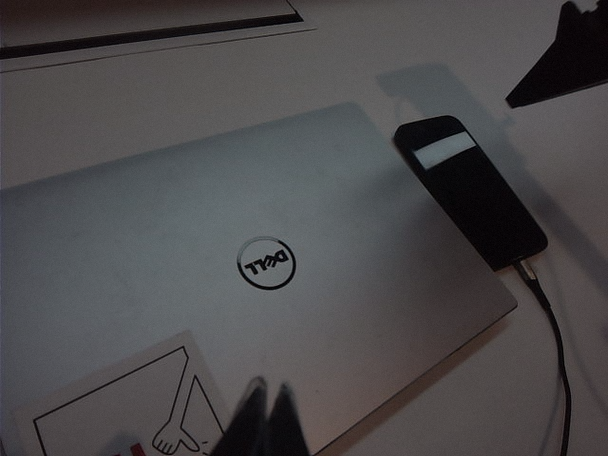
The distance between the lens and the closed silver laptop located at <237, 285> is 275 mm.
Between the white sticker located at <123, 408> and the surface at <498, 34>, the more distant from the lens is the surface at <498, 34>.
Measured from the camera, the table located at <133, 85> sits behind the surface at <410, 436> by 95 mm.
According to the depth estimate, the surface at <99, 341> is 237 mm from the camera.
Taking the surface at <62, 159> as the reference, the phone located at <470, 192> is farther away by 82 mm.
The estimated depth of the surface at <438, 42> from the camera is 544 mm.
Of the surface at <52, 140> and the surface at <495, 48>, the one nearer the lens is the surface at <52, 140>.
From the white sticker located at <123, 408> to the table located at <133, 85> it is 265 mm.
